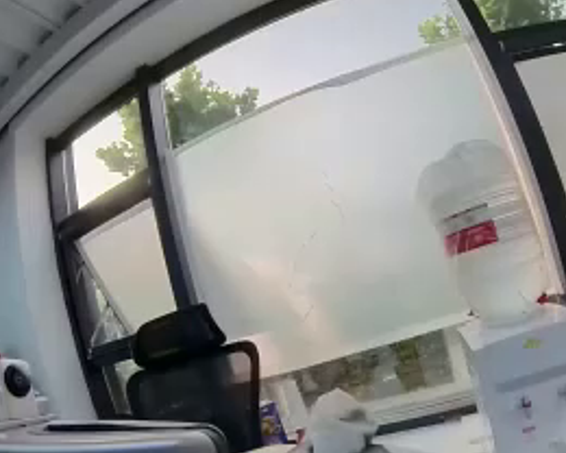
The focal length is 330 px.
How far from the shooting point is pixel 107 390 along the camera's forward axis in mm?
1762

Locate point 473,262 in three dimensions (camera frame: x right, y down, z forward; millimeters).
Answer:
(451, 74, 698)

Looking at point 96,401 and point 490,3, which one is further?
point 96,401

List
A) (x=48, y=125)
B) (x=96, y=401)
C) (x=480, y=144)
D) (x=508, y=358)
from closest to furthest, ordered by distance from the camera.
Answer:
1. (x=508, y=358)
2. (x=480, y=144)
3. (x=96, y=401)
4. (x=48, y=125)

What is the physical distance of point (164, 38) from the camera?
1.696m

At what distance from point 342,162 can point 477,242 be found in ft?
2.728

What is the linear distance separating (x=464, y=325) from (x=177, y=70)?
75.97 inches

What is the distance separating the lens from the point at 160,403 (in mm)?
1016

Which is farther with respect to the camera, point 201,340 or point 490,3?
point 490,3

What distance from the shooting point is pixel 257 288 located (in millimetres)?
1518

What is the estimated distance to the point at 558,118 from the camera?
1.143 meters

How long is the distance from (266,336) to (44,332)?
1.312 meters

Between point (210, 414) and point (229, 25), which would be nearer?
point (210, 414)

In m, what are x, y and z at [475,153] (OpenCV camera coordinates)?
(0.452, -0.190, 0.711)

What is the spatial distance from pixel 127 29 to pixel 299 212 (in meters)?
1.299

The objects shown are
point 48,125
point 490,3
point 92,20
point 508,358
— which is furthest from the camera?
point 48,125

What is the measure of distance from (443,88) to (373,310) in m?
1.022

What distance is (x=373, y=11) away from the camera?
1484mm

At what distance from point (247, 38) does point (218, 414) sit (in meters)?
1.780

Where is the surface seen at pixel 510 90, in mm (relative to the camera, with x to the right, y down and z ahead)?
(890, -593, 1129)

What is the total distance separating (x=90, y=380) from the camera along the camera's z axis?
1740mm

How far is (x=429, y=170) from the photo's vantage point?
772 millimetres

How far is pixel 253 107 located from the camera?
164.5 centimetres
